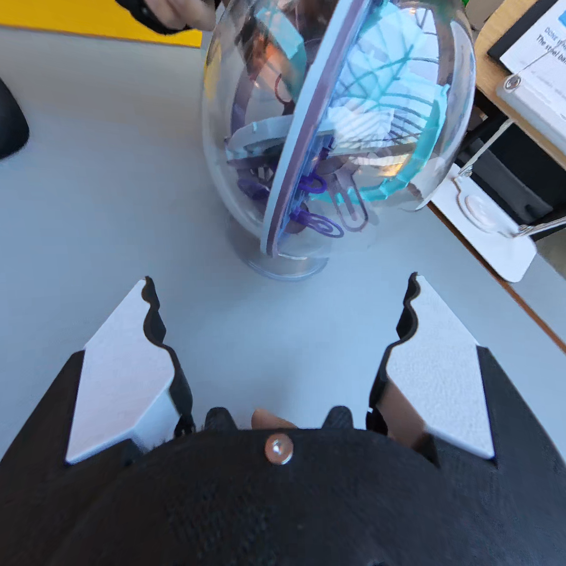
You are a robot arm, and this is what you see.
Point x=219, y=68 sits 4in from the camera.
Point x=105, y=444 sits 2in from the camera.
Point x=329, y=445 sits 2in from the camera.
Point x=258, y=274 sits 8in from the camera.
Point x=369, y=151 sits 4in from the camera.
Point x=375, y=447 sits 2in from the camera.
